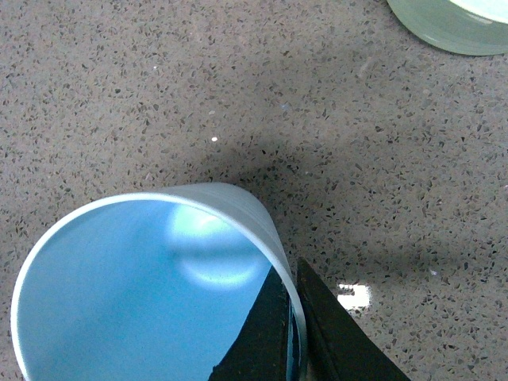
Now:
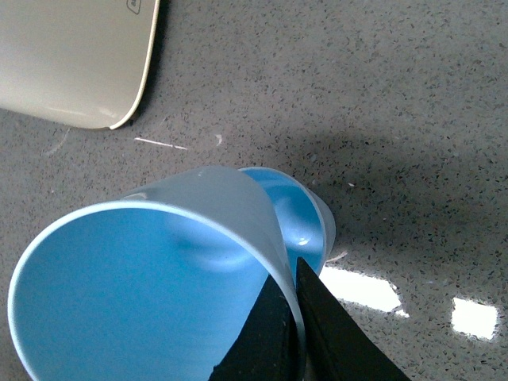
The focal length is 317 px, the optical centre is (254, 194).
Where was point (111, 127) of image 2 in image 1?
out of view
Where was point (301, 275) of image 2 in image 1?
on the gripper
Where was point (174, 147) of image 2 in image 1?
out of view
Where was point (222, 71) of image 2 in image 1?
out of view
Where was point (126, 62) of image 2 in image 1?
out of view
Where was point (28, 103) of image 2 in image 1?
out of view
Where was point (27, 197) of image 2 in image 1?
out of view
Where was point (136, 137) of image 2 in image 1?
out of view
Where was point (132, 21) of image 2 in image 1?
out of view
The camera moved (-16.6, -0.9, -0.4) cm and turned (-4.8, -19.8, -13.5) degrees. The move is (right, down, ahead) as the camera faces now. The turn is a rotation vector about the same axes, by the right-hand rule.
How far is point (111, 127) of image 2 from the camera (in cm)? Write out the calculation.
Match in image 1: out of view, so can't triangulate
Estimated depth ≈ 30.0 cm
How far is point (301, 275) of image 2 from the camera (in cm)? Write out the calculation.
Match in image 1: it moves with the camera, so can't triangulate
Estimated depth ≈ 8.8 cm
